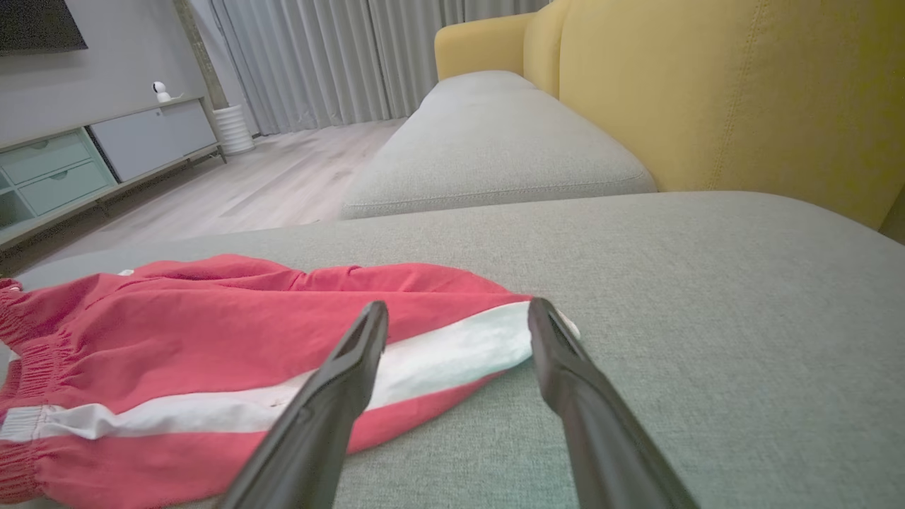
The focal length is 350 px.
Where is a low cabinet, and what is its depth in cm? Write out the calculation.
Pixel: (106, 148)
Endpoints: (81, 125), (111, 196)
Span in the image = √((111 − 81)² + (196 − 125)²) = 77 px
Physical span ≈ 36.7 cm
Distance from the camera = focal length × physical span ÷ span in the image = 350 × 36.7 ÷ 77 = 166.8 cm
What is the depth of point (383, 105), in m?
3.414
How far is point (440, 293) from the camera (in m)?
0.209
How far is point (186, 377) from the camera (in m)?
0.192
